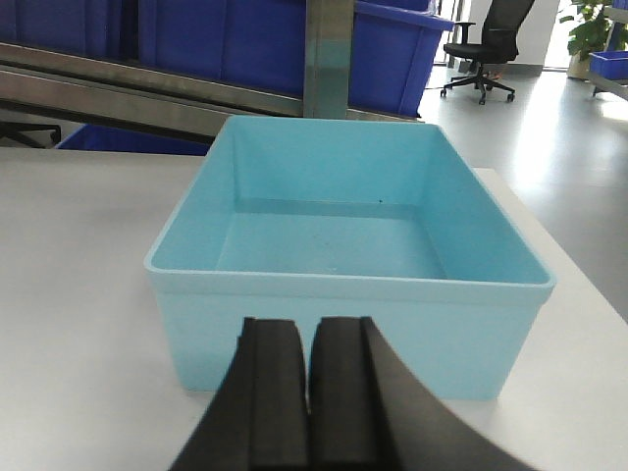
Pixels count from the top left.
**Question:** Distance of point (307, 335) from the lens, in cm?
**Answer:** roughly 31 cm

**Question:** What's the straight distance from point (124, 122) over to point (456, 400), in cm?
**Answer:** roughly 59 cm

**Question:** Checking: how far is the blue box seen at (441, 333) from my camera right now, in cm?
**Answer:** roughly 30 cm

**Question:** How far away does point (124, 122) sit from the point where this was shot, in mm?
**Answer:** roughly 712 mm

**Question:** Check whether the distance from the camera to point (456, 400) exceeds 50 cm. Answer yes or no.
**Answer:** no

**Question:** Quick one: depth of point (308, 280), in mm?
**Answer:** roughly 287 mm

